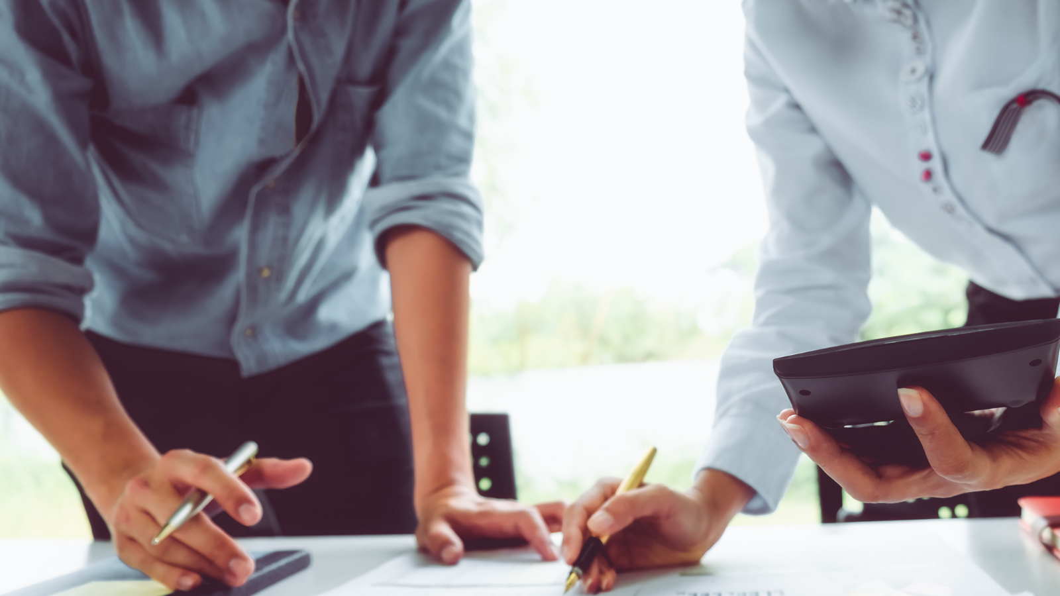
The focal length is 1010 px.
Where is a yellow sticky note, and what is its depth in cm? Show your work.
Pixel: (118, 589)
Edge pixels: (54, 594), (171, 590)
Size in the image = sqrt((171 - 54)^2 + (594 - 590)^2) = 117 px
Real size ≈ 8.6 cm
Distance = focal length * real size / size in the image = 1010 * 8.6 / 117 = 74.2 cm
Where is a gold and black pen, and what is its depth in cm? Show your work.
Pixel: (601, 541)
Edge pixels: (564, 593), (653, 447)
Size in the image = sqrt((653 - 564)^2 + (593 - 447)^2) = 171 px
Real size ≈ 12.3 cm
Distance = focal length * real size / size in the image = 1010 * 12.3 / 171 = 72.6 cm
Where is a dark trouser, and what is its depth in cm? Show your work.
Pixel: (284, 424)
Edge pixels: (112, 380), (411, 463)
Size in the image = sqrt((411 - 112)^2 + (463 - 380)^2) = 310 px
Real size ≈ 32.6 cm
Distance = focal length * real size / size in the image = 1010 * 32.6 / 310 = 106.2 cm
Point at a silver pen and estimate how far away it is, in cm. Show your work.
Pixel: (203, 497)
Edge pixels: (152, 544), (257, 444)
Size in the image = sqrt((257 - 152)^2 + (544 - 444)^2) = 145 px
Real size ≈ 10.9 cm
Distance = focal length * real size / size in the image = 1010 * 10.9 / 145 = 75.9 cm
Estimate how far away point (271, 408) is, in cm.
105.9
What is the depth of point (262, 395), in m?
1.060
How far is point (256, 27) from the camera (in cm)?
96.0
